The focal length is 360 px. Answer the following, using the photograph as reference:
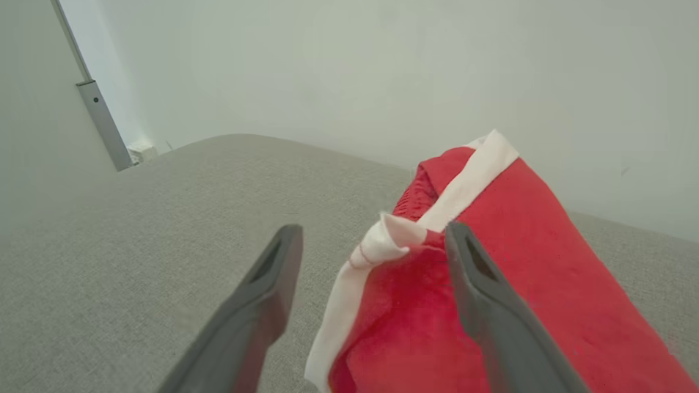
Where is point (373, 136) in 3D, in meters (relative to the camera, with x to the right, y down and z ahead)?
(0.041, -0.097, 0.590)

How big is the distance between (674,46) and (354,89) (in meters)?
0.399

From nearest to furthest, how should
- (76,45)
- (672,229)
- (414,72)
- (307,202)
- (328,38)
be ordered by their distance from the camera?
(307,202), (672,229), (414,72), (328,38), (76,45)

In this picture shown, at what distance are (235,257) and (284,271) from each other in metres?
0.189

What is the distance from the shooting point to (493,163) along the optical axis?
0.181 m

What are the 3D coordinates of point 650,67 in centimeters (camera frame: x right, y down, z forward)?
(30.2, -13.1, 33.5)

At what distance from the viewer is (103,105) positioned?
3.156 ft

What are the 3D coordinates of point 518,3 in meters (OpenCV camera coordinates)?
(0.186, -0.213, 0.391)

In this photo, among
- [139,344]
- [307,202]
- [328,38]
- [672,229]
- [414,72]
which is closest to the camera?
[139,344]

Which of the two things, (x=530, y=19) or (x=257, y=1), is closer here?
(x=530, y=19)

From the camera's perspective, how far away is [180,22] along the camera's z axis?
0.774 m

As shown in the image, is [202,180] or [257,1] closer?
[202,180]

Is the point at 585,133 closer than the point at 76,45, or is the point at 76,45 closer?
the point at 585,133

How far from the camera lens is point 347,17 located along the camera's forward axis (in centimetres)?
53.7

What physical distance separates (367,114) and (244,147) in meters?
0.201

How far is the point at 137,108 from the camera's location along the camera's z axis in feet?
3.407

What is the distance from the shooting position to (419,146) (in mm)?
546

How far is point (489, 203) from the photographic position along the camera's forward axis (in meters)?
0.171

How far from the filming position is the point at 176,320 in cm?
22.8

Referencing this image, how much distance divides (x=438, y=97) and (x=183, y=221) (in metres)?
0.352

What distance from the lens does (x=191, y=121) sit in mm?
898

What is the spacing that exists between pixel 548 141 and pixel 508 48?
12.1cm

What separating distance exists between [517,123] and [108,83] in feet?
3.217
